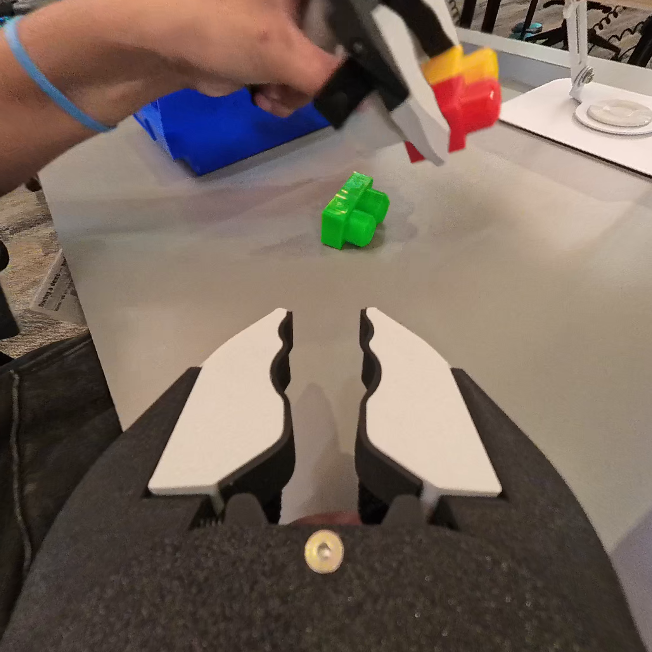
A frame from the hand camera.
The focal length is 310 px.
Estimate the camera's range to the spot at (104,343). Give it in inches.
about 9.0 inches

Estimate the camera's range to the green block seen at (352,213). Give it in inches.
about 10.1 inches

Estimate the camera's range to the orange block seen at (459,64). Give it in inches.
about 8.3 inches

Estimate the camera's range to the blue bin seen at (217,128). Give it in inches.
about 13.1 inches

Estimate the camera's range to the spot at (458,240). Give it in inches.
about 10.5 inches

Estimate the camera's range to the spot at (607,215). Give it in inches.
about 10.7 inches

